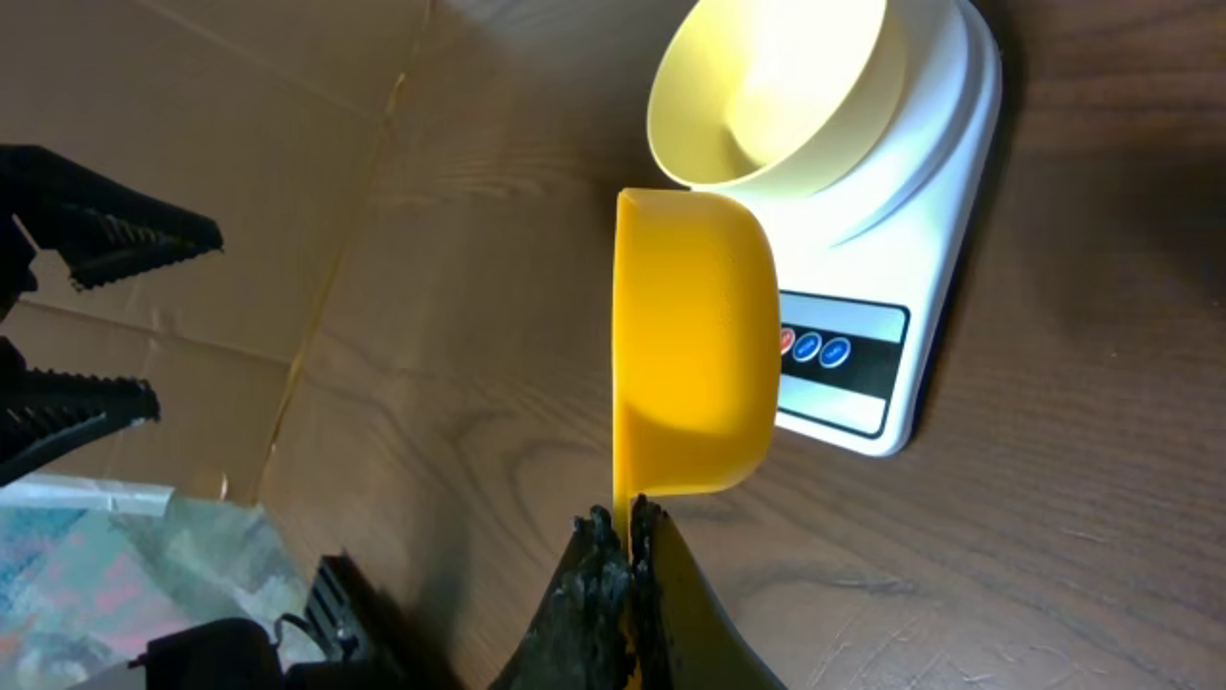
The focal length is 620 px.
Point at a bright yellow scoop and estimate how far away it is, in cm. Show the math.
Location: (696, 288)
Opposite edges: (697, 194), (697, 491)
Size in the image = 491 - 194 = 297 px
Physical size ≈ 5.3 cm
Depth = focal length * physical size / size in the image = 620 * 5.3 / 297 = 11.1 cm
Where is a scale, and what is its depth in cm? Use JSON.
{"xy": [866, 240], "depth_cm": 26.8}
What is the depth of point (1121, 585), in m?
0.195
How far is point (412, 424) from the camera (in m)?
0.589
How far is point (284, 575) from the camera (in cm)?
92.9
